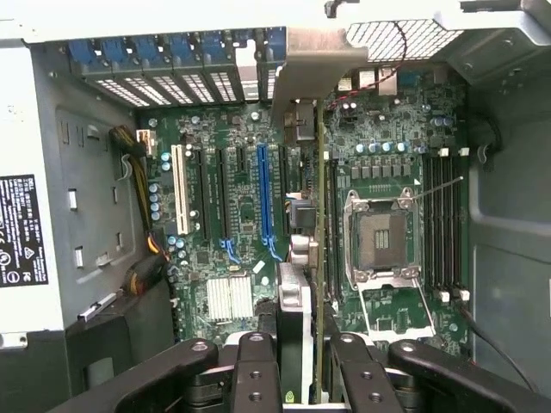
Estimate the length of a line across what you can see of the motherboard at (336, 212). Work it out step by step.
True size ≈ 31.9 cm
Endpoints: (151, 212), (467, 212)
Size in pixels = 467 − 151 = 316 px
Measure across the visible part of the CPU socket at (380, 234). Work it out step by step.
True size ≈ 8.6 cm
Endpoints: (378, 199), (383, 284)
Size in pixels = √((383 − 378)² + (284 − 199)²) = 85 px
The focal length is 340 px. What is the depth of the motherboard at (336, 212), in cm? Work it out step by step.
Distance = focal length × true size / size in pixels = 340 × 31.9 / 316 = 34.3 cm
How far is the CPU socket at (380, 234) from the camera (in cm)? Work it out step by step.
Distance = focal length × true size / size in pixels = 340 × 8.6 / 85 = 34.4 cm
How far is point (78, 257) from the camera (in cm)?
22.0
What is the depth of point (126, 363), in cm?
23.3
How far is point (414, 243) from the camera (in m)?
0.35
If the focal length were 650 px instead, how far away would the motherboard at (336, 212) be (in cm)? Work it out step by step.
Distance = focal length × true size / size in pixels = 650 × 31.9 / 316 = 65.6 cm
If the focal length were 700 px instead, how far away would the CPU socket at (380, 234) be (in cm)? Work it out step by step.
Distance = focal length × true size / size in pixels = 700 × 8.6 / 85 = 70.8 cm
